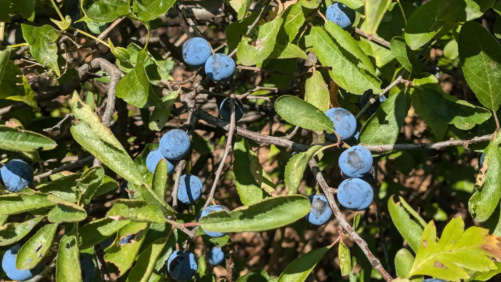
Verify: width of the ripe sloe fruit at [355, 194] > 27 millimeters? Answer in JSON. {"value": false}
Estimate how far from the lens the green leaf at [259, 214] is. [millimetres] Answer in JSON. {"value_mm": 185}
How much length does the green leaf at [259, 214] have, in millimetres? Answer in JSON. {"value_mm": 34}
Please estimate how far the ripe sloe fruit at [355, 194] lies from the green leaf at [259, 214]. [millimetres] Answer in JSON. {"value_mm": 48}
